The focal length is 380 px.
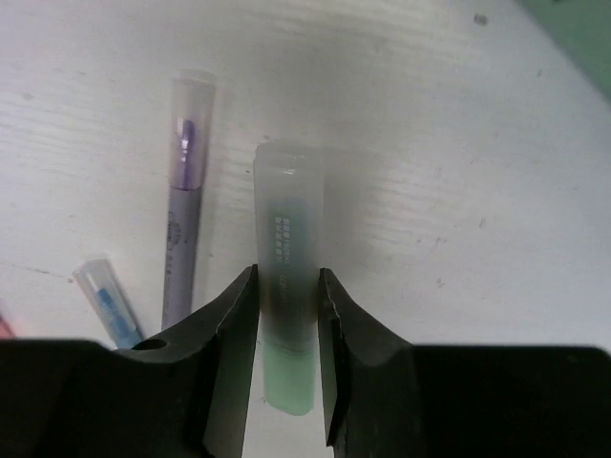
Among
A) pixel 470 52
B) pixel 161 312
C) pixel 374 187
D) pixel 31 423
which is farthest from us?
pixel 161 312

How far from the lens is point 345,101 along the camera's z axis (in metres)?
0.133

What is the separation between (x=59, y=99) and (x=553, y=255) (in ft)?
0.669

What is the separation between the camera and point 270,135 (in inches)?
5.48

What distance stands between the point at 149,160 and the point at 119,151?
0.012 m

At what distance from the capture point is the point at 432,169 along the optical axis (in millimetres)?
141

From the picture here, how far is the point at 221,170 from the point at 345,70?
0.194 feet

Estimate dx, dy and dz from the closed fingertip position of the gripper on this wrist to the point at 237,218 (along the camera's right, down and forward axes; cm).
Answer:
(-2.2, -2.3, 0.5)

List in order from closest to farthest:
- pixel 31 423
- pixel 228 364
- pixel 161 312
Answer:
pixel 31 423
pixel 228 364
pixel 161 312

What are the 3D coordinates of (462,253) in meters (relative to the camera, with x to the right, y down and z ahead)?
(0.066, 0.008, 0.156)

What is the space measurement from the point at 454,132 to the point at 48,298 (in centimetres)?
19.6

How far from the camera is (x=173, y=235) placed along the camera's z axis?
0.512ft

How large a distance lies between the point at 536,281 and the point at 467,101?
85 millimetres

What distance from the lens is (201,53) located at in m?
0.128

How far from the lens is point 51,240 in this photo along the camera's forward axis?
164mm

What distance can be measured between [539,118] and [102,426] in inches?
6.00

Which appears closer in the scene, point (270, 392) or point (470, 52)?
point (470, 52)

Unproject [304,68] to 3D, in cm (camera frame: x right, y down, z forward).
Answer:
(-0.1, -5.8, 12.9)

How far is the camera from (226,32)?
12.5 cm

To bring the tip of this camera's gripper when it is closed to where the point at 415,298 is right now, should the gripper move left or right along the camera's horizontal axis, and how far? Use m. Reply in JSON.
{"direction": "right", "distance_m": 0.055}

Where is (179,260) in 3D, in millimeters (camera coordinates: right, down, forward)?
(-54, 11, 159)

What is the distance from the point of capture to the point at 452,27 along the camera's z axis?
0.396ft

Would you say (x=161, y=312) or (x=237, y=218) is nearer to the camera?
(x=237, y=218)

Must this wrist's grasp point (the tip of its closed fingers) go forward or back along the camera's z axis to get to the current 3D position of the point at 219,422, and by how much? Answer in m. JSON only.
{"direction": "back", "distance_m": 0.077}

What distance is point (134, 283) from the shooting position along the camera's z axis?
17.2 cm

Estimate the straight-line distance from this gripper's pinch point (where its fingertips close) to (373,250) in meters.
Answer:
0.037

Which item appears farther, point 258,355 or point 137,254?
point 258,355
